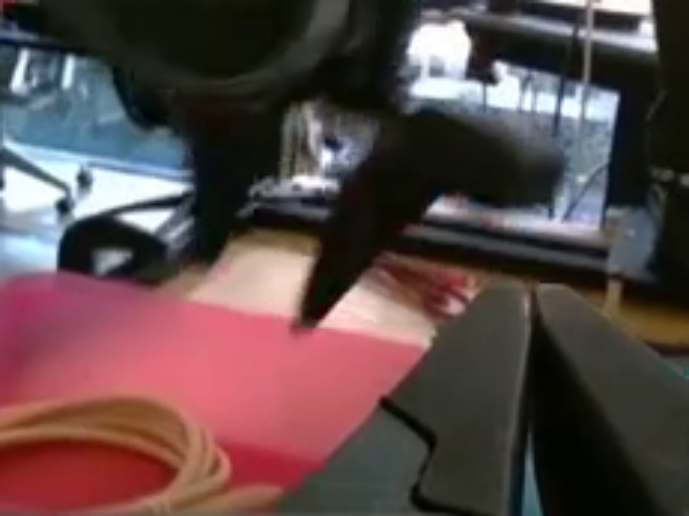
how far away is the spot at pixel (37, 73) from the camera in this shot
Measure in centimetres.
approx. 372.1 centimetres
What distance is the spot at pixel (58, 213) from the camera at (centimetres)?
approx. 357.1 centimetres
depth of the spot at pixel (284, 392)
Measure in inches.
approx. 19.4 inches
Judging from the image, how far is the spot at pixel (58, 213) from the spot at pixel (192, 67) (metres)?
approx. 3.414 metres
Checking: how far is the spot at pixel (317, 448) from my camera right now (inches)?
approx. 19.3 inches
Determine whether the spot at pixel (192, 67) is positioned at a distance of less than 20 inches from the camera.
yes
